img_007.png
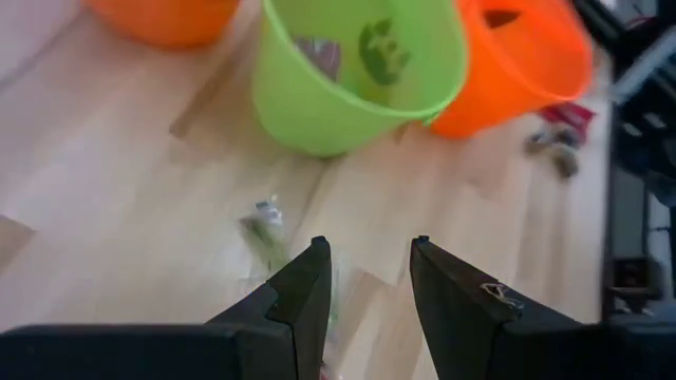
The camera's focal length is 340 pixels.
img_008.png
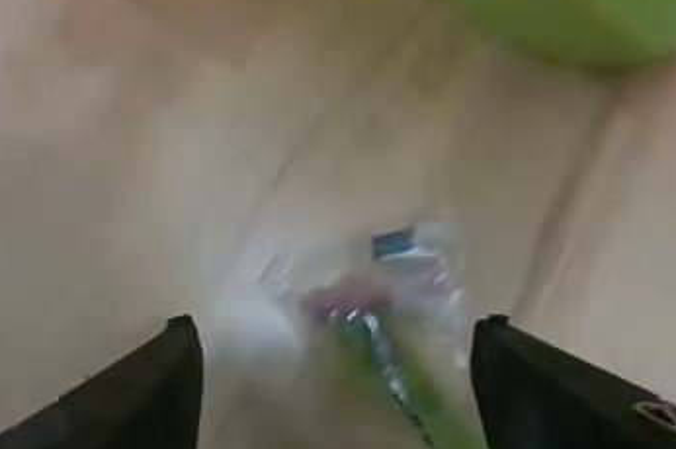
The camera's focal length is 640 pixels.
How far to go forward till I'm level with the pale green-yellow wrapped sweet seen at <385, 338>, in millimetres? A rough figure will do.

15 mm

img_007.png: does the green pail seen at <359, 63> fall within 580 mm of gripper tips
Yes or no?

Yes

